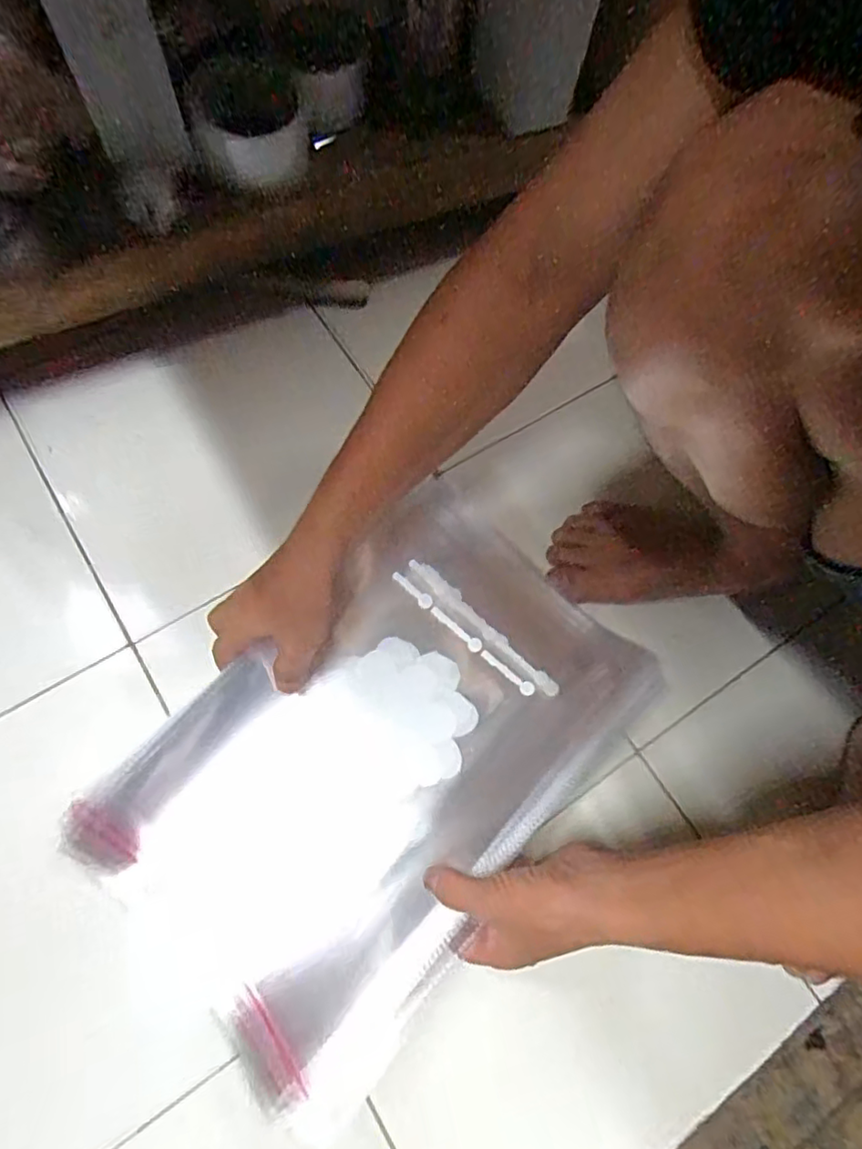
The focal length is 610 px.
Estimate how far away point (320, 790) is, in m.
0.446
